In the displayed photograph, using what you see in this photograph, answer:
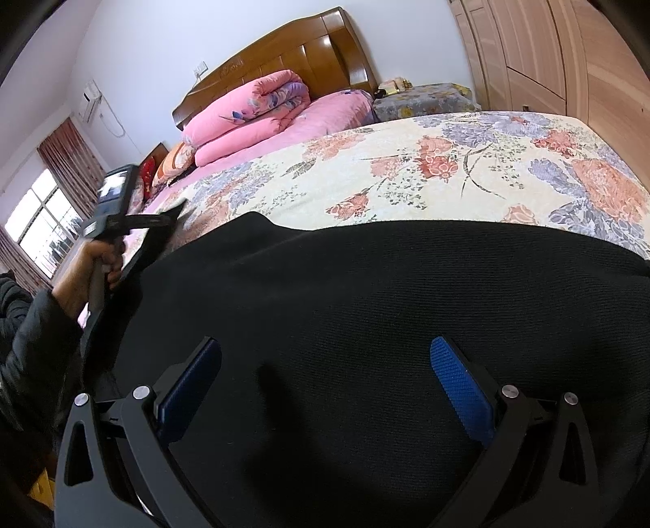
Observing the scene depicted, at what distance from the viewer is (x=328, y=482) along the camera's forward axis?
0.270 ft

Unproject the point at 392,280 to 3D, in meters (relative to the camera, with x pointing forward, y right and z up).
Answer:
(0.130, 0.035, -0.006)

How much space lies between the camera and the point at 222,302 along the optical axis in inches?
6.85

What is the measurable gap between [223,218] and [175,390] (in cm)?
32.7

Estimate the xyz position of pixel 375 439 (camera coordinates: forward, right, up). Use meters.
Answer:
(0.090, 0.021, -0.074)

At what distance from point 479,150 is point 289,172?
0.266 meters

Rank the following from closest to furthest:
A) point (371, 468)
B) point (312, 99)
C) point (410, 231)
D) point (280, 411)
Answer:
point (371, 468) → point (280, 411) → point (410, 231) → point (312, 99)

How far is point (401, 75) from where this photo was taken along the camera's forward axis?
44.73 inches

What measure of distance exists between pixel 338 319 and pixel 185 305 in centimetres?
14.1

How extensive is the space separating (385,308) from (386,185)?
0.504 ft

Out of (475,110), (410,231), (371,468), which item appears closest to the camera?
(371,468)

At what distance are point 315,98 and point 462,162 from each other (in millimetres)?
1426

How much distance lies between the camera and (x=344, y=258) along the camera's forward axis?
153mm

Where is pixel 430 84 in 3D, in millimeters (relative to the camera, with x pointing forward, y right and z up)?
(1114, 628, 1132)

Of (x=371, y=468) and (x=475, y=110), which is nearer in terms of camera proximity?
(x=371, y=468)

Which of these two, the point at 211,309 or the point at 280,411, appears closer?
the point at 280,411

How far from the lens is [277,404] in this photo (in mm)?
116

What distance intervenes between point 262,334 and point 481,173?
0.751ft

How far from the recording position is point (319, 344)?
0.126 m

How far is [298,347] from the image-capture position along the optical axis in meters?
0.130

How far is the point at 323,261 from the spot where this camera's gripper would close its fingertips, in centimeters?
5.2

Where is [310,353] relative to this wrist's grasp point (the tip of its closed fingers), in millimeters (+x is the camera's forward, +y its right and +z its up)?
(-3, -9, -7)

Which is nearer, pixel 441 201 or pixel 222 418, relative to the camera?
pixel 222 418

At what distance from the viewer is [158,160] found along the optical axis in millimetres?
2222

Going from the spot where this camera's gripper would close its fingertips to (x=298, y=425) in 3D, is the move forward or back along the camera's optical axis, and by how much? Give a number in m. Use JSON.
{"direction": "back", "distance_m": 0.024}

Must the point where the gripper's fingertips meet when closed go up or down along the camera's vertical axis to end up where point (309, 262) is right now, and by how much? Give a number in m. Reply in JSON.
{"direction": "up", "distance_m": 0.042}

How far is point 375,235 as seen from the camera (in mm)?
151
